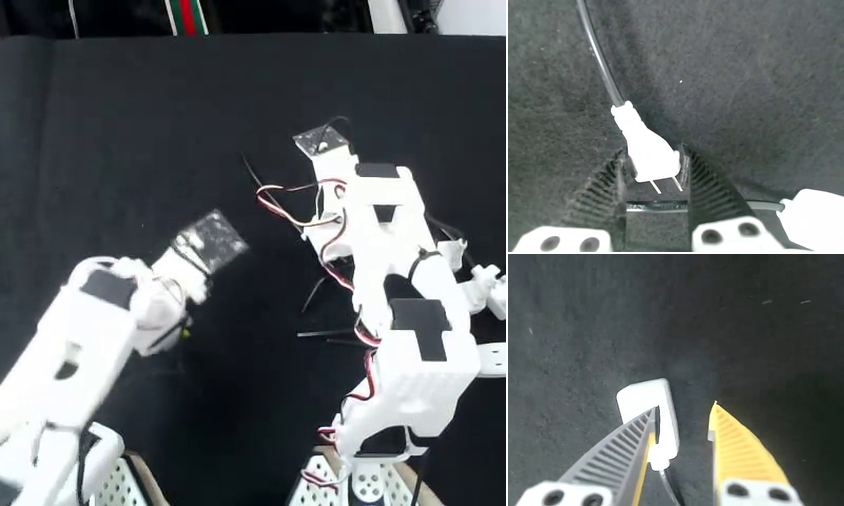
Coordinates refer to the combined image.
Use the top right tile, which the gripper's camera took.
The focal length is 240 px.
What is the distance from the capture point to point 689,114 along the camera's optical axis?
4.70 inches

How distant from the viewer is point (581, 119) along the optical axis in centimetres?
12.1

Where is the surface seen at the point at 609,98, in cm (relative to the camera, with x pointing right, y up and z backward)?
(-3.2, 1.2, -11.8)

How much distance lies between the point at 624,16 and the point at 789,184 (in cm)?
12.5

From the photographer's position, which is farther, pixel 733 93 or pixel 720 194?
pixel 733 93

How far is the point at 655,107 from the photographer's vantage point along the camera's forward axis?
0.118m

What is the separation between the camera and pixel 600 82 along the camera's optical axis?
114mm

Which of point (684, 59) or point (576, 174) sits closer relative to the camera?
point (684, 59)

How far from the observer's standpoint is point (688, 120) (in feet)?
0.395

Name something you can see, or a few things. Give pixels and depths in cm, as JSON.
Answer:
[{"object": "white two-prong plug", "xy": [648, 152], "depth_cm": 11.7}]

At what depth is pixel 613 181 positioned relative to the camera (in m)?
0.100

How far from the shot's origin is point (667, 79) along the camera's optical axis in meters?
0.112

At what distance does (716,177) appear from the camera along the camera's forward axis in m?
0.102

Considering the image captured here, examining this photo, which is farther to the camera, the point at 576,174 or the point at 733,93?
the point at 576,174

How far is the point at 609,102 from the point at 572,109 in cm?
1.9

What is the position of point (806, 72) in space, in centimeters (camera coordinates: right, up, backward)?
(6.1, 2.3, -11.0)

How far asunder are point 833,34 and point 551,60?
0.410ft

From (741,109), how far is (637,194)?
0.077 meters
